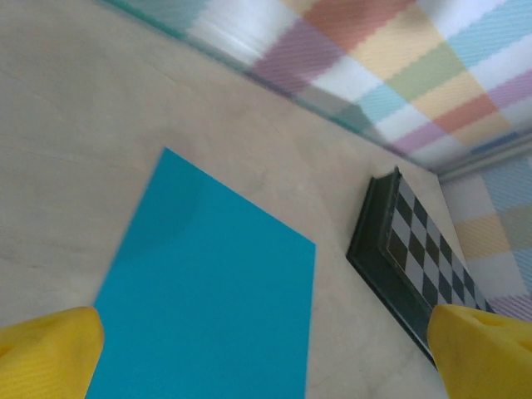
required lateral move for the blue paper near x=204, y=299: left
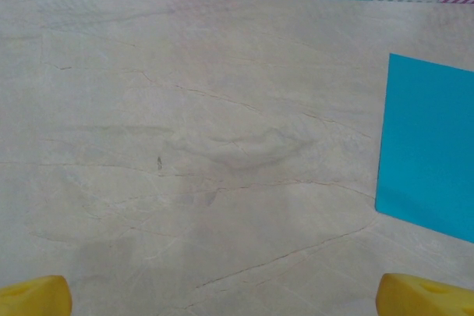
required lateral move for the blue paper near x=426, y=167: right
